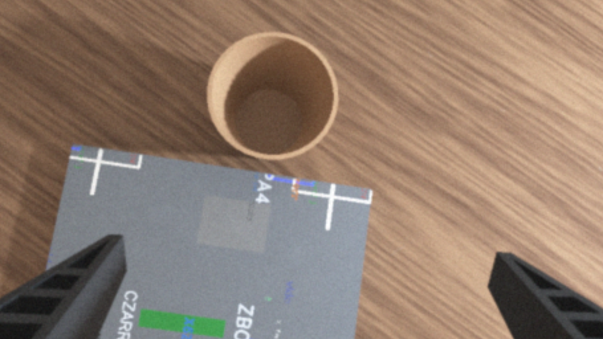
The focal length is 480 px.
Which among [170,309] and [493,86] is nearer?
[170,309]

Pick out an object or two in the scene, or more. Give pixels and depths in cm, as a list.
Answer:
- cup (272,96): 39.2 cm
- book (220,270): 35.8 cm

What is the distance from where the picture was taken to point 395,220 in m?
0.39

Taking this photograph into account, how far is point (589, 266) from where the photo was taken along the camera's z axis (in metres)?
0.40

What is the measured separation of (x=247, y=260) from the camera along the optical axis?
0.36 m

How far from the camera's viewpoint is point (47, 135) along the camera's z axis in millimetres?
374

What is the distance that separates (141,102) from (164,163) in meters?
0.06

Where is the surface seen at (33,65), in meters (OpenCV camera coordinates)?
(-0.216, -0.084, 0.380)

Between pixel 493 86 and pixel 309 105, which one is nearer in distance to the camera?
pixel 309 105

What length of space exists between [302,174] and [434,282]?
0.14 meters

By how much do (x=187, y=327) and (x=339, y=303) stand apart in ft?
0.37

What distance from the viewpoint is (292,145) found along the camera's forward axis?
38.9 centimetres

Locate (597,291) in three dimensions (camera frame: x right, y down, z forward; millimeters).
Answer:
(241, 100, 402)

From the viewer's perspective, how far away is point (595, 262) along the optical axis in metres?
0.41

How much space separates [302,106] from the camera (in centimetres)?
38.4

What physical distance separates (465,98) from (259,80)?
17.7 cm

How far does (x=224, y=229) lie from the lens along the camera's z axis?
36.2cm
